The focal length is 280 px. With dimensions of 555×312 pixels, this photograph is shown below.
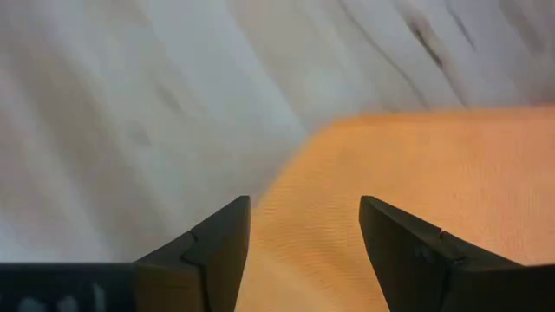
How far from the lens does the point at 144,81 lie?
0.515 ft

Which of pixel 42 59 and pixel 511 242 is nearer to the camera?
pixel 511 242

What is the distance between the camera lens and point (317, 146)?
5.95 inches

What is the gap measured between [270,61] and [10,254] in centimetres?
18.5

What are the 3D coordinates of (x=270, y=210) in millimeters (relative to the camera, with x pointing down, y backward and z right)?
(28, -149, -5)

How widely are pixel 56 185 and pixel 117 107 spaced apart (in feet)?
0.19

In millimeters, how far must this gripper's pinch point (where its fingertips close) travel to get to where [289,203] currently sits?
40

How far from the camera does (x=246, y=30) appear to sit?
0.506ft

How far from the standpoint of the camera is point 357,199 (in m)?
0.15

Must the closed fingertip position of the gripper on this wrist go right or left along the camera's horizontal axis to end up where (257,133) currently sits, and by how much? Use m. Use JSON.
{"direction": "left", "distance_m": 0.022}

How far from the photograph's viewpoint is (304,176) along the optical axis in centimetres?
15.0

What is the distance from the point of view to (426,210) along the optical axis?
14.2 centimetres

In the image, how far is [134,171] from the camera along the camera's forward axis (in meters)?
0.16

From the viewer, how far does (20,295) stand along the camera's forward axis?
0.04 meters

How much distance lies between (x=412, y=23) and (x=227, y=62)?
0.10m

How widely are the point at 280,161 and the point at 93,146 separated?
4.21 inches

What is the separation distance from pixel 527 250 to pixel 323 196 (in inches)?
3.97

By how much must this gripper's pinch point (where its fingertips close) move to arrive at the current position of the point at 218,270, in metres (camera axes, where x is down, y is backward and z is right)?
(0.009, 0.041, -0.025)

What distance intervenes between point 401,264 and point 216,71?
0.13 metres

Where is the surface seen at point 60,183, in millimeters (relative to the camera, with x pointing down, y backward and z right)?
(15, -159, -125)

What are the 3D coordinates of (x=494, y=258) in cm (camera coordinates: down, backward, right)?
(2.2, -6.0, 4.7)

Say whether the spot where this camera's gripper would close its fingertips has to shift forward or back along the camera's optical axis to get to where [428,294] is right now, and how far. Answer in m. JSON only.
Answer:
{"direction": "back", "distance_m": 0.044}

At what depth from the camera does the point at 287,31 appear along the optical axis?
153mm

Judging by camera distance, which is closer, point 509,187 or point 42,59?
point 509,187
